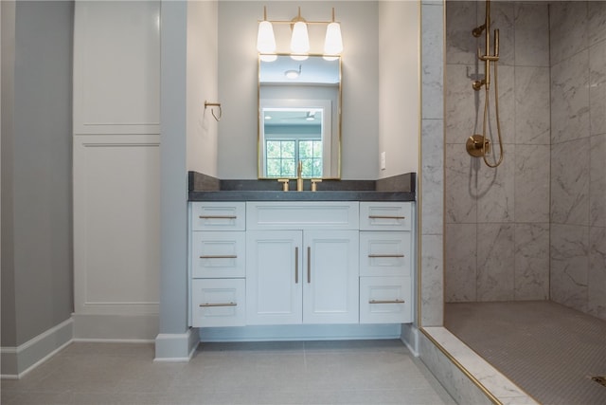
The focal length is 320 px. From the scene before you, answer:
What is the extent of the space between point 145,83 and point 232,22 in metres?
0.82

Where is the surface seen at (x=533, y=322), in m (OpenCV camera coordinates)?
(1.42, 0.73, 2.00)

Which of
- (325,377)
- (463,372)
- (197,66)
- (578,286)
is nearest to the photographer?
(463,372)

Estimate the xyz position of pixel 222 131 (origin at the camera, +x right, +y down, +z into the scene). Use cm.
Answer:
(-60, -52, 239)

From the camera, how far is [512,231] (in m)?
2.44

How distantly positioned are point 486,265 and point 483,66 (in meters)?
1.48

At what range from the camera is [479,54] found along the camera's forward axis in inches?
94.7

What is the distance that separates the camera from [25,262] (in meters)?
1.64

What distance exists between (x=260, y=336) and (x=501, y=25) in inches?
110

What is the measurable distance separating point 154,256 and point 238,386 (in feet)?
3.18

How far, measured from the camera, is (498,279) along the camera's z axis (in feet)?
8.02

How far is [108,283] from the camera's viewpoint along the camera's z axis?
6.63 ft

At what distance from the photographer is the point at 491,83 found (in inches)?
94.3

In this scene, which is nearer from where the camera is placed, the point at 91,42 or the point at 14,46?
the point at 14,46

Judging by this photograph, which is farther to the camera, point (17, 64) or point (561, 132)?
point (561, 132)

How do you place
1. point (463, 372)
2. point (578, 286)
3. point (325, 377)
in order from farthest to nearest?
point (578, 286)
point (325, 377)
point (463, 372)

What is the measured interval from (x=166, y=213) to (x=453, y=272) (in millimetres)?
2032

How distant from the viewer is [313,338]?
6.53 ft

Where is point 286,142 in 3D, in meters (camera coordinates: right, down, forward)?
(-0.12, -0.44, 2.38)

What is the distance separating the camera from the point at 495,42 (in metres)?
2.19

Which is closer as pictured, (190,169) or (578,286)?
(190,169)

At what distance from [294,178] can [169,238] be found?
3.28ft

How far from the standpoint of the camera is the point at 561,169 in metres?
2.35
